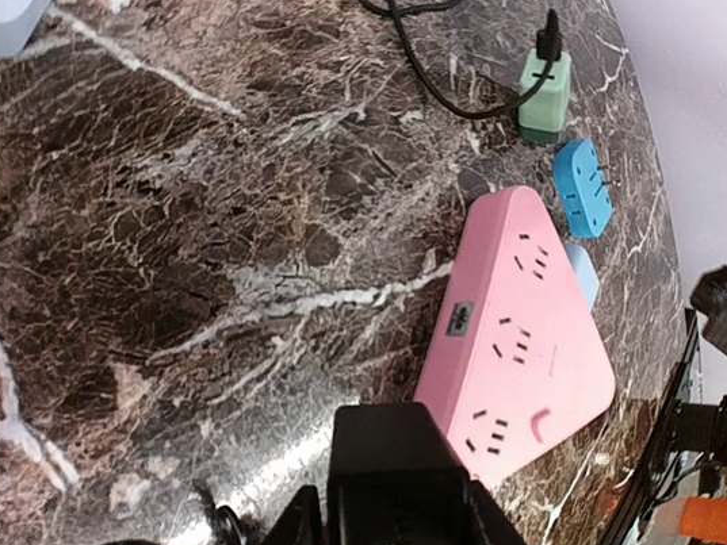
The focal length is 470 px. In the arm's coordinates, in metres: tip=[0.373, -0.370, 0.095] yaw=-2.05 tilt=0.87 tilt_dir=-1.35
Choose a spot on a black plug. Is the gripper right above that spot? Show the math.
Black plug: at (393, 486)
Where the gripper would land: (391, 503)
Offset right in the picture ≈ -0.010 m
Offset up in the picture ≈ 0.011 m
Picture right, in the arm's axes = (cos(yaw), sin(yaw)) = (cos(-2.05), sin(-2.05)) = (-0.461, -0.887)
Picture up, in the arm's axes = (-sin(yaw), cos(yaw)) = (0.887, -0.461)
Move = offset right · picture right + offset up · picture up = -0.010 · (-0.461, -0.887) + 0.011 · (0.887, -0.461) = (0.014, 0.004) m
Goal = tip + move = (0.373, -0.370) + (0.014, 0.004) = (0.387, -0.366) m
Length of the move = √(0.014² + 0.004²) = 0.015 m
Lined up (within 0.02 m)? 0.015 < 0.02, so yes
